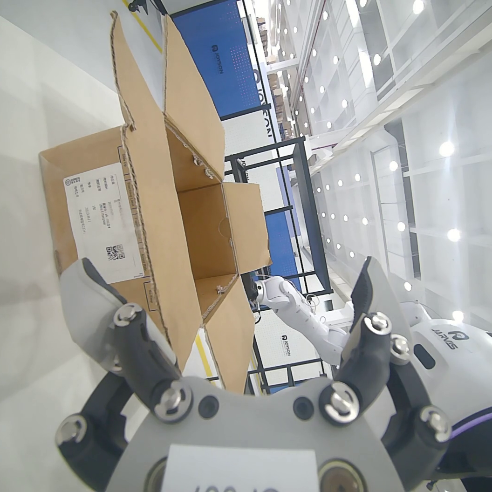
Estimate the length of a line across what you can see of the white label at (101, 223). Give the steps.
Real span ≈ 12.8 cm
Edge pixels: (91, 170), (114, 282)
Apparent span = √((114 − 91)² + (282 − 170)²) = 114 px
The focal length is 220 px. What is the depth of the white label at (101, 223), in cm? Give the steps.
Distance = focal length × real span ÷ apparent span = 220 × 12.8 ÷ 114 = 24.7 cm
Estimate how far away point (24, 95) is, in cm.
23.2
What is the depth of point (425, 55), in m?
3.387
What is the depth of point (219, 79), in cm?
290.1
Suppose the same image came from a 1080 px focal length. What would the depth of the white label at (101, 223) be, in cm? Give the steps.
Distance = focal length × real span ÷ apparent span = 1080 × 12.8 ÷ 114 = 121.3 cm
